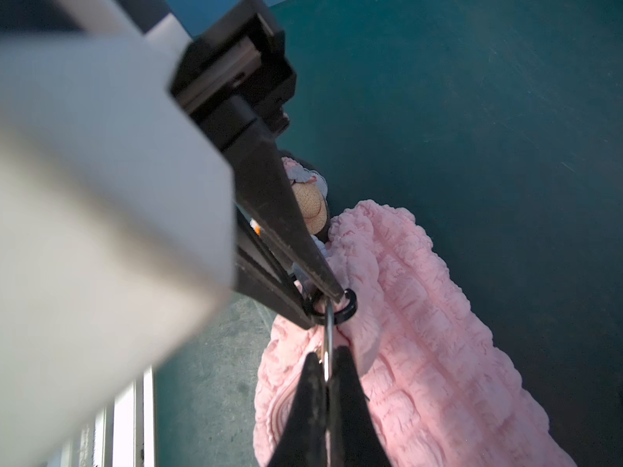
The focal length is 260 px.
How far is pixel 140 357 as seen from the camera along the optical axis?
0.061 meters

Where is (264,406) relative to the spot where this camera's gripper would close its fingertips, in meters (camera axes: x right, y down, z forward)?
(-0.028, 0.044, 0.056)

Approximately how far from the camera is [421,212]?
27.4 cm

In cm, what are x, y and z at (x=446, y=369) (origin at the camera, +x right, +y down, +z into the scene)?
(8.4, 7.8, 16.4)

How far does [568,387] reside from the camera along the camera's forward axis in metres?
0.206

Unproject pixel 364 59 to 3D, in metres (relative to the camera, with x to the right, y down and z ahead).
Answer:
(0.076, -0.232, 0.364)

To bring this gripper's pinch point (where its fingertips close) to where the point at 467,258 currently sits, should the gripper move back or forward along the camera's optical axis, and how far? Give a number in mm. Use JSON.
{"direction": "forward", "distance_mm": 154}

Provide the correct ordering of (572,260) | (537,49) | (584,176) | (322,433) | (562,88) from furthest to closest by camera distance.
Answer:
(537,49) > (562,88) > (584,176) > (572,260) > (322,433)

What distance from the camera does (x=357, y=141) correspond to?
0.319 meters

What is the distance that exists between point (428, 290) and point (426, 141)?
0.632 ft

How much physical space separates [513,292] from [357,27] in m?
0.394

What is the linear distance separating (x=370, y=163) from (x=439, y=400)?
0.224 meters

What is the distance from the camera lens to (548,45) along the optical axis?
1.047 feet

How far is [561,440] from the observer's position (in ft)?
0.647

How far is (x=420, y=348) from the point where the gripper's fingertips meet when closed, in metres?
0.105

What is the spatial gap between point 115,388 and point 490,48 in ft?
1.543

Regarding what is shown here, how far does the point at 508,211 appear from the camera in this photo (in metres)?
0.259

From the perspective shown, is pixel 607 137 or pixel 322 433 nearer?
pixel 322 433

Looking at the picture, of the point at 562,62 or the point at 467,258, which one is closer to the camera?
the point at 467,258

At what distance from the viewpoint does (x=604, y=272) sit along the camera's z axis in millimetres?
228

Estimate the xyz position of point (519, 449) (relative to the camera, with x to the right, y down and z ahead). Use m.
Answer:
(0.111, 0.108, 0.143)

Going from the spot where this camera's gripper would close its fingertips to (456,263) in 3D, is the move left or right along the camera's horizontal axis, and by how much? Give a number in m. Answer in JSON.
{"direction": "right", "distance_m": 0.138}

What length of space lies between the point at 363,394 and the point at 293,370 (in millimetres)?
77

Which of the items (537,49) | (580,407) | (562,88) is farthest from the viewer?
(537,49)

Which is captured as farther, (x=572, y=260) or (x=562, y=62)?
(x=562, y=62)

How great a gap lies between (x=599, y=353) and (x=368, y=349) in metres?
0.211

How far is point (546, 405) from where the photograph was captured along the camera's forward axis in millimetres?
205
